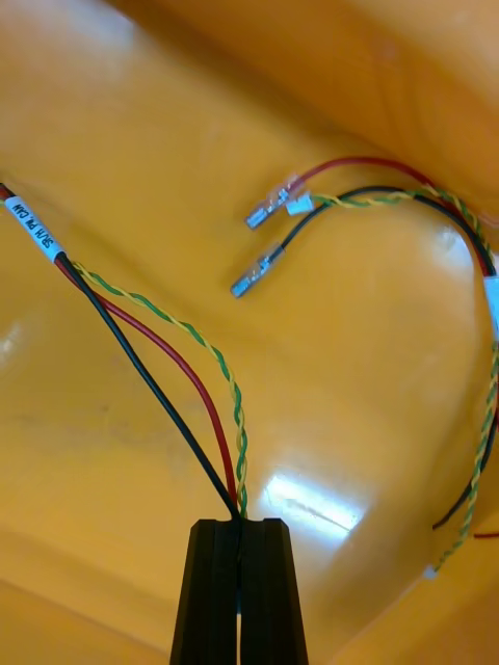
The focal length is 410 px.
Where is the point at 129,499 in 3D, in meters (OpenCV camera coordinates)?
(-0.051, 0.076, 0.187)

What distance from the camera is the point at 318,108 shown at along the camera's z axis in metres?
0.123

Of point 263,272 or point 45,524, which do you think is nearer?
point 263,272

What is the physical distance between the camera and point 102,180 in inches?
5.32

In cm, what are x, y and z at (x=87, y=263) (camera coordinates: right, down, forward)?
(-5.5, -2.5, 14.6)

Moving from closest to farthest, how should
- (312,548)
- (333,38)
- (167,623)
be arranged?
(333,38) → (312,548) → (167,623)

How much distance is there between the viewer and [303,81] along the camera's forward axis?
121mm

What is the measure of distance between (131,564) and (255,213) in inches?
7.10

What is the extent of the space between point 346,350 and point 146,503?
0.376 feet

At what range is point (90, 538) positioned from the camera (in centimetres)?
19.8

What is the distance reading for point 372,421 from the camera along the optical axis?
0.162 m

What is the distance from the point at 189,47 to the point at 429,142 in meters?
0.076

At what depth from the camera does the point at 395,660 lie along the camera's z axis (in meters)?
0.187

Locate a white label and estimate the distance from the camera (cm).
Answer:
(37, 234), 13.6 cm

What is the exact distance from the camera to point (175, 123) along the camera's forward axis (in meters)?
0.127

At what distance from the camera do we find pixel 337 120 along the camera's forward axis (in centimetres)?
12.4

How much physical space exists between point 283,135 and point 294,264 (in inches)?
1.61

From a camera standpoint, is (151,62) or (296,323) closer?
(151,62)
